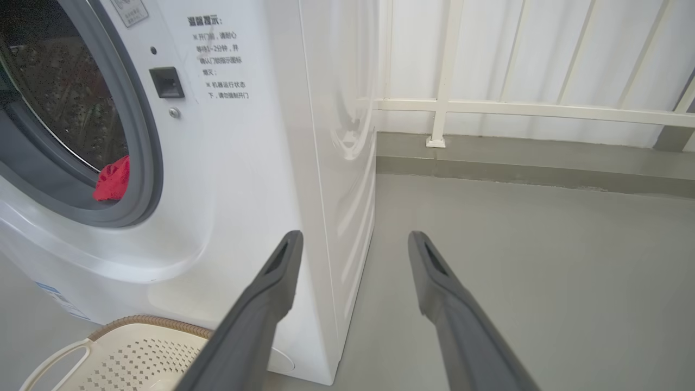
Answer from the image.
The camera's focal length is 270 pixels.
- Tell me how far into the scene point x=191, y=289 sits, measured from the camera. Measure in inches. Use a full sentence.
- From where the picture was taken, point x=191, y=289 is about 12.4 inches away.
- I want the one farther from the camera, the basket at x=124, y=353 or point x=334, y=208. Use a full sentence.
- Between point x=334, y=208 and the basket at x=124, y=353, the one that lies farther from the camera is the basket at x=124, y=353.
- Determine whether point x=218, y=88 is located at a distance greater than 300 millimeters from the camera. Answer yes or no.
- No
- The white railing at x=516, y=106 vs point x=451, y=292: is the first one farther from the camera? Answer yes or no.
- Yes
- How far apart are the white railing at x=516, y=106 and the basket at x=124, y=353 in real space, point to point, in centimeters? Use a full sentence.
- The direct distance between the white railing at x=516, y=106 and the basket at x=124, y=353 works out to 114.8 centimeters.
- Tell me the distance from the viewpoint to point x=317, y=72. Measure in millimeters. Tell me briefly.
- The z-distance from the camera to point x=317, y=72 is 209 millimeters.
